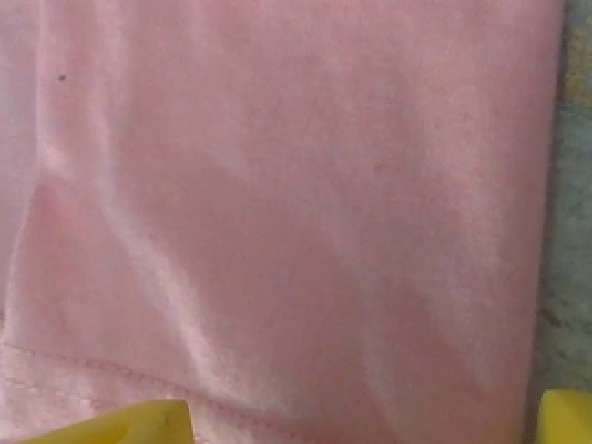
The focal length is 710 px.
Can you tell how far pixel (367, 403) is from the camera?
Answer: 11.3 cm.
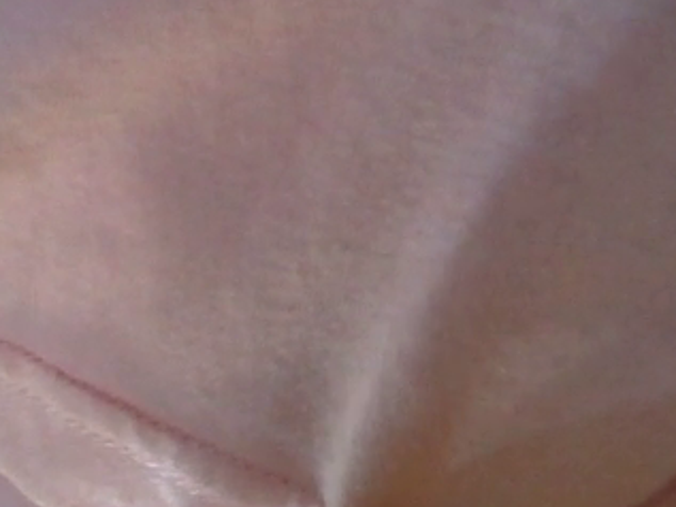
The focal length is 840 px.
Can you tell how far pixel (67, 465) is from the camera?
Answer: 11.5 cm.
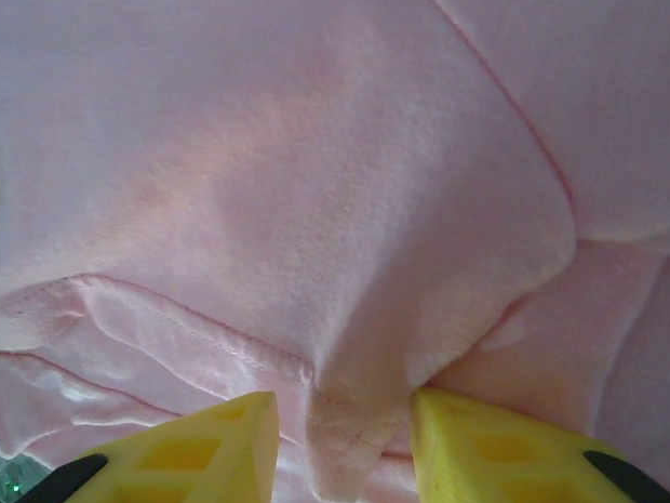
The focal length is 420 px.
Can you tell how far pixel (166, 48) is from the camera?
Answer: 9.0 cm.
